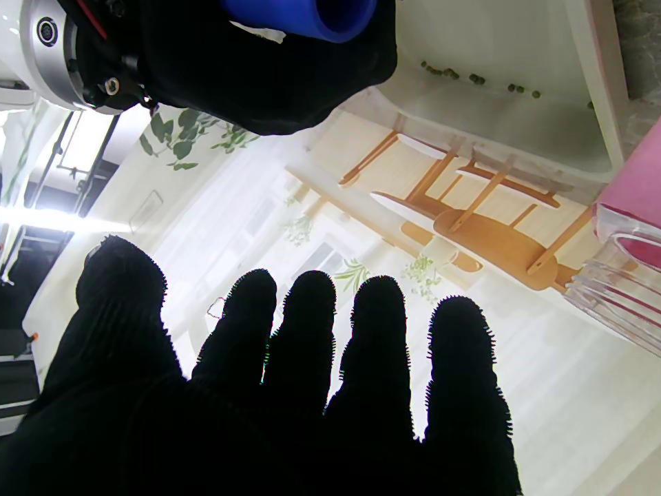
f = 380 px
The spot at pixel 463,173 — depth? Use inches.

24.2 inches

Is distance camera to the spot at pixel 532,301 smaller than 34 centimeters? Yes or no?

No

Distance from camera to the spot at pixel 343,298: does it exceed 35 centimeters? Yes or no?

Yes

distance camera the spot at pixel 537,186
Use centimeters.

53.6 centimeters

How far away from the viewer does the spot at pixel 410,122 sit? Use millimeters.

621 millimeters

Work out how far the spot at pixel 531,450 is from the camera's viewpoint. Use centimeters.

40.5 centimeters

